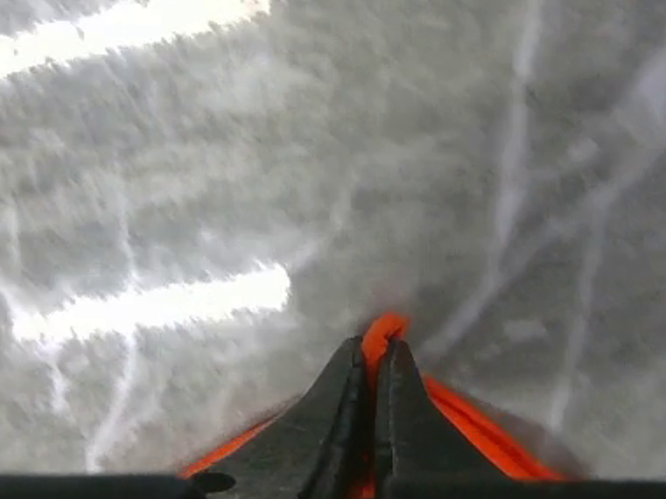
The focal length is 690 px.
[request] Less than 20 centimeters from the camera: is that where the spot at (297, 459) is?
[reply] yes
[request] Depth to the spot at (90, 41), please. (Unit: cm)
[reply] ~13.5 centimeters
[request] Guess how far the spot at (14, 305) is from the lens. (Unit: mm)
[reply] ~157 millimeters
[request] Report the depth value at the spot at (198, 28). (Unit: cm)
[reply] ~13.2 centimeters
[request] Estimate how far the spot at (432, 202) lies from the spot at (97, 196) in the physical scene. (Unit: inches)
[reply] ~2.7 inches
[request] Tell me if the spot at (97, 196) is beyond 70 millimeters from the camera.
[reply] yes
